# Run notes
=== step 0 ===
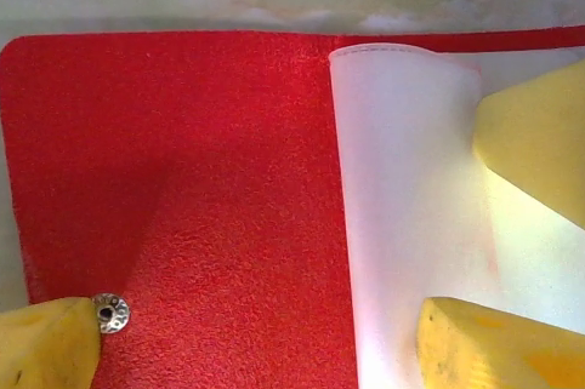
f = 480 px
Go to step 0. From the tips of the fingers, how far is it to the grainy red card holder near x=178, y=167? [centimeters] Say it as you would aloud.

Three centimetres.

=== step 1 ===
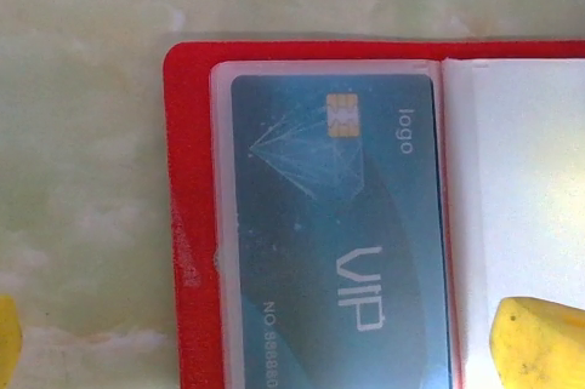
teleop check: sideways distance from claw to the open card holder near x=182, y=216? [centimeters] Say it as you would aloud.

Left two centimetres.

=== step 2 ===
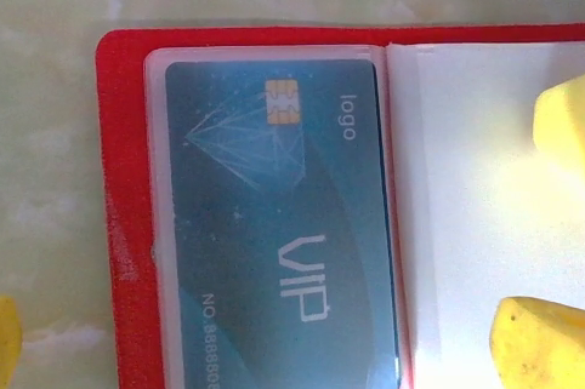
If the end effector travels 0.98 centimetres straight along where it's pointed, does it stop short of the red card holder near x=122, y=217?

Yes.

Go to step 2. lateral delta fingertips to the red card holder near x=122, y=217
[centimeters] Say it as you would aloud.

Left three centimetres.

